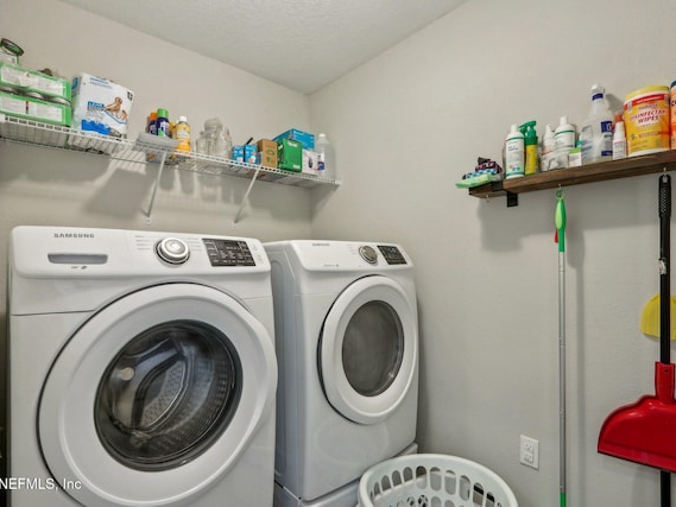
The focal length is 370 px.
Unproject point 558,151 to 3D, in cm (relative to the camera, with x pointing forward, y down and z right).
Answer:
(130, -35, 77)

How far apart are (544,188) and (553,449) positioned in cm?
96

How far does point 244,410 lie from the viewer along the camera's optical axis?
1.18 m

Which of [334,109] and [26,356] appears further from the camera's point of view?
[334,109]

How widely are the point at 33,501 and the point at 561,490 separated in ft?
5.11

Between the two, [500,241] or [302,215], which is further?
[302,215]

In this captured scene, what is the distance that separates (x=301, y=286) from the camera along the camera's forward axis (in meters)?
1.34

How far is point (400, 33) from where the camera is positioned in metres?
1.89

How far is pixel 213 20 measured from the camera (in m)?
1.74

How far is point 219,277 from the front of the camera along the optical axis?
114cm

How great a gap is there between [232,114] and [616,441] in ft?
7.35

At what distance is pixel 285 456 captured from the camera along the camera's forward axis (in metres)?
1.40

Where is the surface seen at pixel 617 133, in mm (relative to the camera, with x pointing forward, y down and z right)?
(1179, -375, 871)

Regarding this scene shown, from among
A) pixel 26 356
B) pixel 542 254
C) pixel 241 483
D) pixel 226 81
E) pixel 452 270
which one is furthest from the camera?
pixel 226 81

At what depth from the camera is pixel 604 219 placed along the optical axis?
1.28m

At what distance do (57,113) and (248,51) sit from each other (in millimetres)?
1034

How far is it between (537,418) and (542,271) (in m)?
0.56

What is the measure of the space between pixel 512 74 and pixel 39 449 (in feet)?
6.40

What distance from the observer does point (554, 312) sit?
4.58ft

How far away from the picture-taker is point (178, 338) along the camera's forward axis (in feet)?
3.75

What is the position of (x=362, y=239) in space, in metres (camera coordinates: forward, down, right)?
(2.14, -0.08, 0.14)

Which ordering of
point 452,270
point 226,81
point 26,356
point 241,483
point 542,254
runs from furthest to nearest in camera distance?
point 226,81, point 452,270, point 542,254, point 241,483, point 26,356

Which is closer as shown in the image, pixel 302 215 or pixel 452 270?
pixel 452 270
